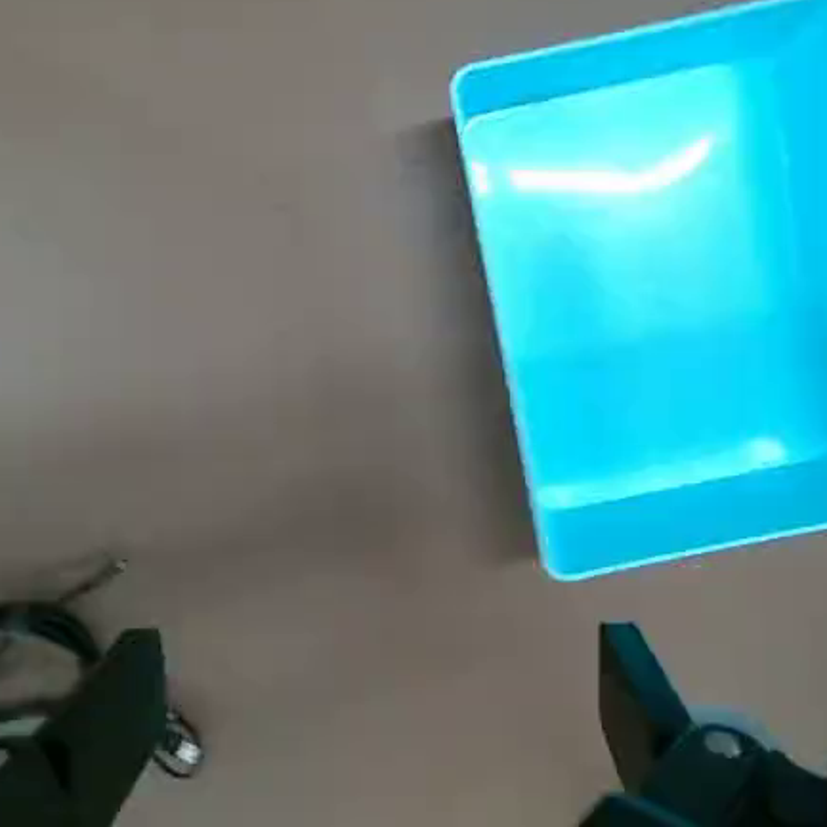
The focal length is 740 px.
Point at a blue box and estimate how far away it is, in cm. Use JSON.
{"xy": [698, 274], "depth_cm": 53.9}
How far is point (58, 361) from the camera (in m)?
0.56
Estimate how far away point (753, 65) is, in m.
0.52
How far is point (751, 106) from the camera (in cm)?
52.2
